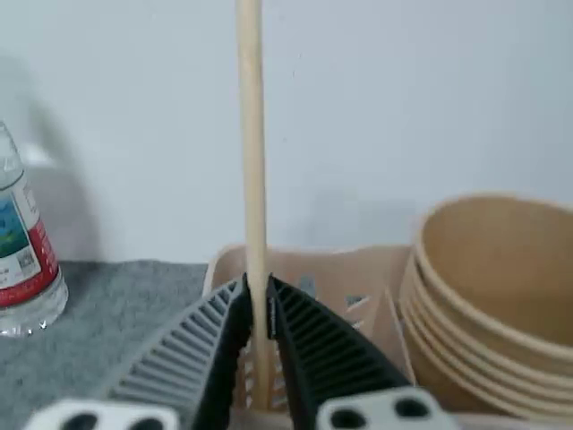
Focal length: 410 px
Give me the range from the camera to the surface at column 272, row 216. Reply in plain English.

Depth: 35.9 cm.

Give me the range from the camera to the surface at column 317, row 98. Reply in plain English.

Depth: 30.8 cm.

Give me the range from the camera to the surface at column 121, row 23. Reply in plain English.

Depth: 27.5 cm.

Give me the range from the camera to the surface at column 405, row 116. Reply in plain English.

Depth: 31.9 cm.

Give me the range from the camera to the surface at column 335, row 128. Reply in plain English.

Depth: 32.2 cm.

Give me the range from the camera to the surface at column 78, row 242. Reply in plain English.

Depth: 35.9 cm.

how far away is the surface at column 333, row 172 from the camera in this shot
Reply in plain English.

About 34.3 cm.

